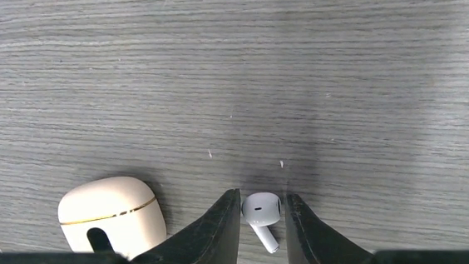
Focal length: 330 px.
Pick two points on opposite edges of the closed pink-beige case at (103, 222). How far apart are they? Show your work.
Real size ≈ 5.0 cm
Endpoints: (65, 237), (157, 203)
Apparent size = √((157 − 65)² + (237 − 203)²) = 98 px
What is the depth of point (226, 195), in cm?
14.2
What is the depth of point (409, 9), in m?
0.12
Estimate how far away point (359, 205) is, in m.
0.14
